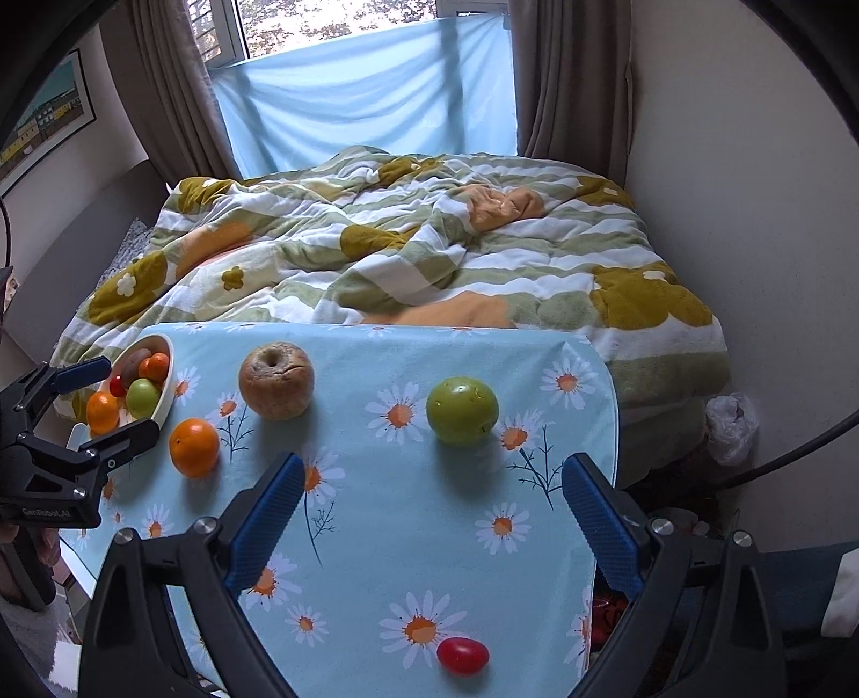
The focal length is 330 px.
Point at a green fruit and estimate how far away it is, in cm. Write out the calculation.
Pixel: (460, 406)
Endpoints: (432, 428), (492, 391)
Apparent span = sqrt((492 - 432)^2 + (428 - 391)^2) = 70 px
Real span ≈ 5.2 cm
Distance from the camera = focal length * real span / apparent span = 330 * 5.2 / 70 = 24.5 cm
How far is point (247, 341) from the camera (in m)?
0.36
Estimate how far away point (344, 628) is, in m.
0.18
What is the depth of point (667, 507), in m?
0.56
